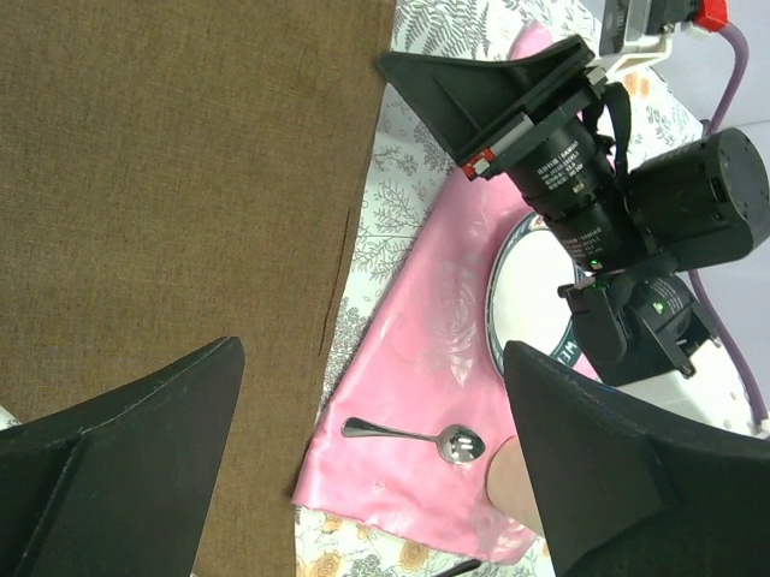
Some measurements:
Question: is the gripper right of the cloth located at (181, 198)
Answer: yes

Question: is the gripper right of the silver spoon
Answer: no

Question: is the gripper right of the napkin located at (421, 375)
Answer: no

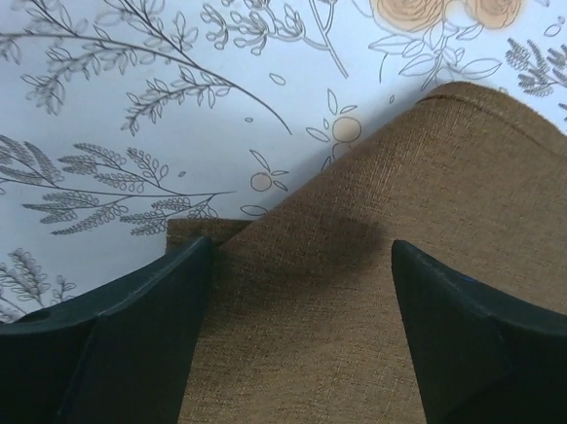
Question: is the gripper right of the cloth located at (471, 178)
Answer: no

